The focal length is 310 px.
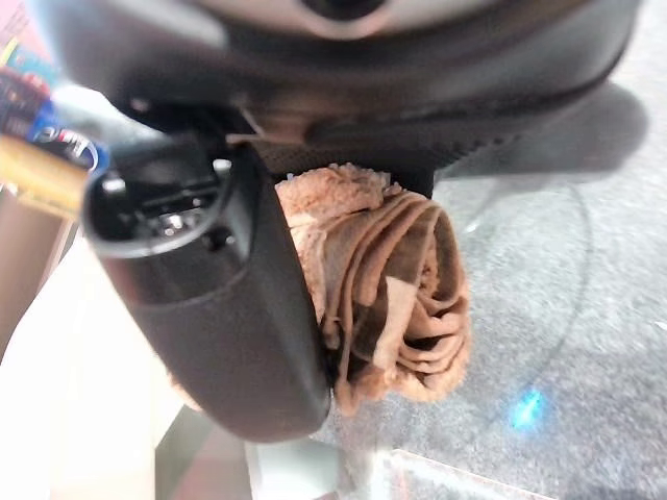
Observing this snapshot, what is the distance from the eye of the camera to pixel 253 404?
72 mm

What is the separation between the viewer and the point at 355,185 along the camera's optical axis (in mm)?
88

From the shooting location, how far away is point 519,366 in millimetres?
150

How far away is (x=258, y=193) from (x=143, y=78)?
26mm

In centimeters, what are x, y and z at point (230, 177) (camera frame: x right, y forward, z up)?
(-1.9, 5.9, 1.6)

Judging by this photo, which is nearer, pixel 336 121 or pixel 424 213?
pixel 336 121

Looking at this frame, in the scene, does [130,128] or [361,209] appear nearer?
[130,128]

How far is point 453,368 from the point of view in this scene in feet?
0.289

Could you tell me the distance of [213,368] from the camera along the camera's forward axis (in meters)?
0.068

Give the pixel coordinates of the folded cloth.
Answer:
(391, 281)

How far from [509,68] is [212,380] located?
80 mm

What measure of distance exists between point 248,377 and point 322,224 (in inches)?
1.72

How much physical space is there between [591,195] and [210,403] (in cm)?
19.3

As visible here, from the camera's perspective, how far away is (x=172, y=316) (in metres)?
0.061

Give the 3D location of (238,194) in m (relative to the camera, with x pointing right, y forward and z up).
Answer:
(-0.018, 0.060, 0.013)

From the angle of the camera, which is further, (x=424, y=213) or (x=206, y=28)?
(x=424, y=213)

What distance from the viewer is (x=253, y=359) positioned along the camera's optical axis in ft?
0.223

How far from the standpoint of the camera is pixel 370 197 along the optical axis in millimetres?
88
